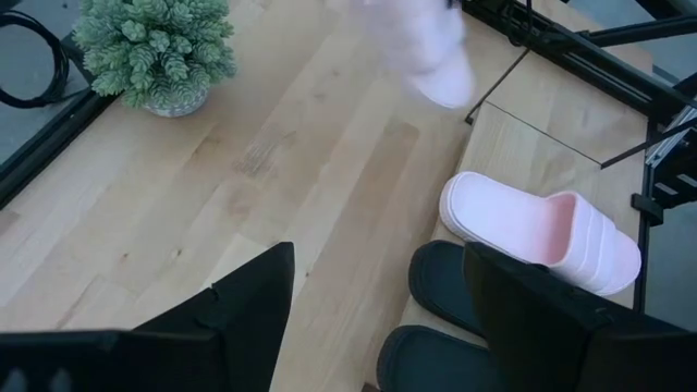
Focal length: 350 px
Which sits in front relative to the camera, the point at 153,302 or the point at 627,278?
The point at 153,302.
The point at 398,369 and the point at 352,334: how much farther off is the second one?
68 millimeters farther.
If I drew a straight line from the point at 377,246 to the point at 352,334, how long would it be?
My estimate is 106 millimeters.
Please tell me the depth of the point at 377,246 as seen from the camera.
It's roughly 432 millimeters from the lens.
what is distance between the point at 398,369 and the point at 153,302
About 249 millimeters, straight-line.
